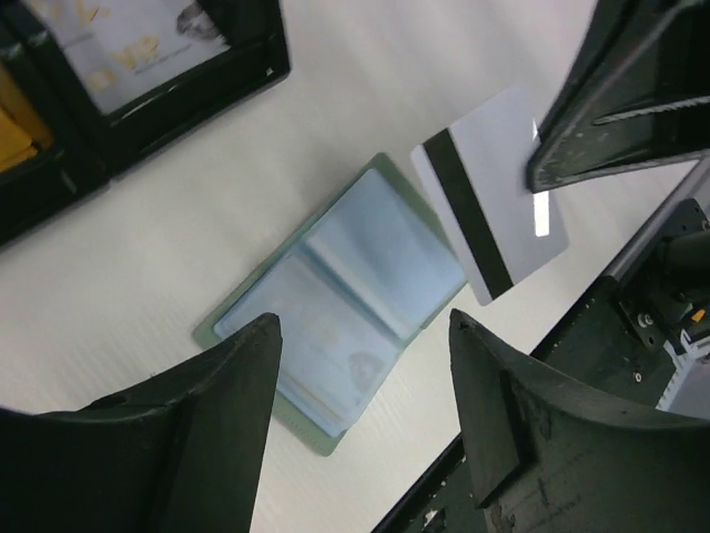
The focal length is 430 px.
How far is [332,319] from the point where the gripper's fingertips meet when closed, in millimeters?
110

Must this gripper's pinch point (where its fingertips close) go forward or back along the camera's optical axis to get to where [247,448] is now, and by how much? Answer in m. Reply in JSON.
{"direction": "back", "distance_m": 0.041}

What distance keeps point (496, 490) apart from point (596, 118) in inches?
5.95

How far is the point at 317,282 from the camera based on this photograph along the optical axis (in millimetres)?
257

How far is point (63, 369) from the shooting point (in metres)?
0.202

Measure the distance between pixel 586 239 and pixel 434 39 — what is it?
22.1 centimetres

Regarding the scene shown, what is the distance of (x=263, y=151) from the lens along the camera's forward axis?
268 mm

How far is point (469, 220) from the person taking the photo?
18.1 cm

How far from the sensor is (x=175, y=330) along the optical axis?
8.94 inches

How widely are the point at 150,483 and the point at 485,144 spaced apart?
15.7 centimetres

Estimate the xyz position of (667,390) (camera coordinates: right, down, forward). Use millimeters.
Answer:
(283, 113, 395)

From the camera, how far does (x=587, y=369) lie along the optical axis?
356 mm

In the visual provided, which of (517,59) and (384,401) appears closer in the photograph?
(384,401)

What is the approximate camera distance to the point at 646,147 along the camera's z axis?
187mm

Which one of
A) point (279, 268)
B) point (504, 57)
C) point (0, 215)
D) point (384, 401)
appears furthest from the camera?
point (504, 57)

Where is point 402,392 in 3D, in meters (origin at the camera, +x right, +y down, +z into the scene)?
(0.027, 0.081, 0.280)

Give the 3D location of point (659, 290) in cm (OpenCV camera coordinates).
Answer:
(28.4, 2.2, 40.7)

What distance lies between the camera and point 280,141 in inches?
10.80

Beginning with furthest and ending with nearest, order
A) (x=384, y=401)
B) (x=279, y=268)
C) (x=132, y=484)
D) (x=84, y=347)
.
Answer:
(x=384, y=401)
(x=279, y=268)
(x=84, y=347)
(x=132, y=484)

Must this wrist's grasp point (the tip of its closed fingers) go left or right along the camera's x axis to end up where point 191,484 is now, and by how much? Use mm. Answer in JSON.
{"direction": "left", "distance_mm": 31}

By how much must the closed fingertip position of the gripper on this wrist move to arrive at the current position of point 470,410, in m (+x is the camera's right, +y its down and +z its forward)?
(0.029, 0.020, -0.032)

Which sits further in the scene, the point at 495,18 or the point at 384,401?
the point at 495,18

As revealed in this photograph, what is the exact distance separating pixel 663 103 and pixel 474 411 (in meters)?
0.152

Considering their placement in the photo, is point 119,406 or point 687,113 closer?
point 119,406

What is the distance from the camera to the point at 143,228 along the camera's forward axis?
0.229 meters

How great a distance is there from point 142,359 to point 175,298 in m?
0.035

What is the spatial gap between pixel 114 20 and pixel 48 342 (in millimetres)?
173
